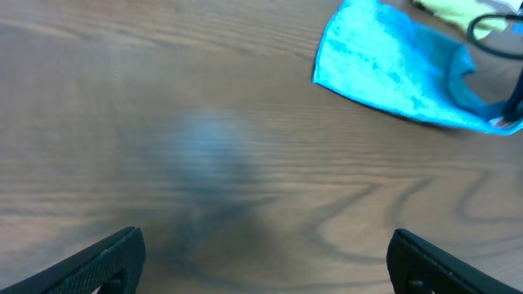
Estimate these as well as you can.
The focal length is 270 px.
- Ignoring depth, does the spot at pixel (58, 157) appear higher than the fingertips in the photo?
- yes
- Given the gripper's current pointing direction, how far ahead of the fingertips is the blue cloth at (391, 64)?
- around 0.345 m
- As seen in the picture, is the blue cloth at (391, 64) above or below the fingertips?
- above
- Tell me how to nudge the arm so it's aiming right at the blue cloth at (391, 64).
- 0.193 m right, then 0.010 m up
